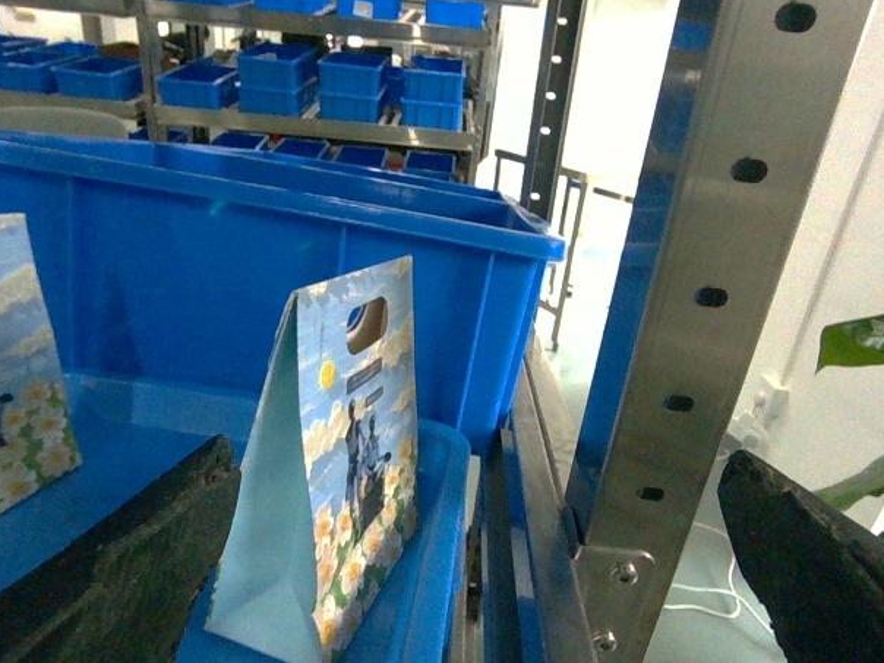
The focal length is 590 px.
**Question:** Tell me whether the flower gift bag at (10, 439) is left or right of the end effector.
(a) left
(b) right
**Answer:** a

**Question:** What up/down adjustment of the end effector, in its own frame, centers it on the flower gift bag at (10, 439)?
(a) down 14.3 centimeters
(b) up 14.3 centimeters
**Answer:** a

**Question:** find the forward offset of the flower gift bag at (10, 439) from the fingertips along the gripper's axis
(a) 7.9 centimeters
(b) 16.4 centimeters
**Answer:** b

